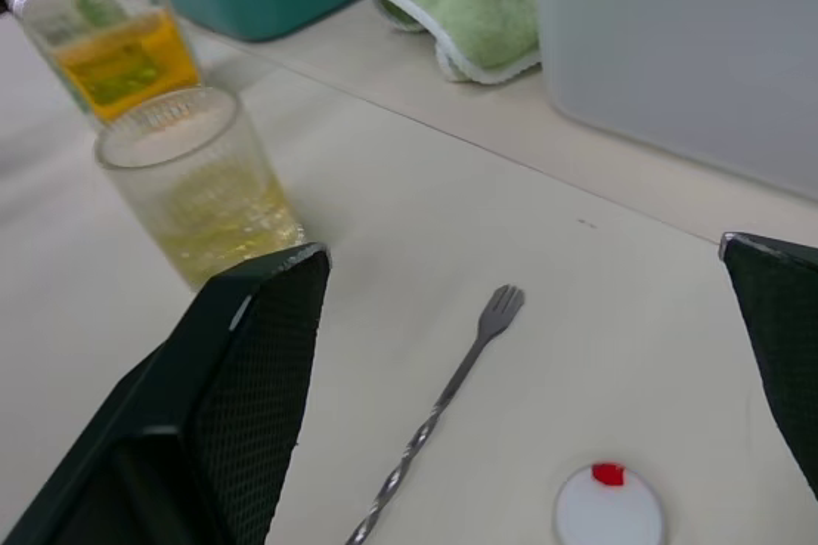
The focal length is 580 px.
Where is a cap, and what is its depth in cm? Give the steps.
Location: (609, 517)
Endpoints: (554, 519), (665, 519)
Size in pixels = 665 - 554 = 111 px
Physical size ≈ 3.6 cm
Depth = focal length × physical size / size in pixels = 580 × 3.6 / 111 = 18.8 cm
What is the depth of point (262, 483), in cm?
7.1
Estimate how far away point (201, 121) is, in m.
0.298
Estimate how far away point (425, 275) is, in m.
0.299
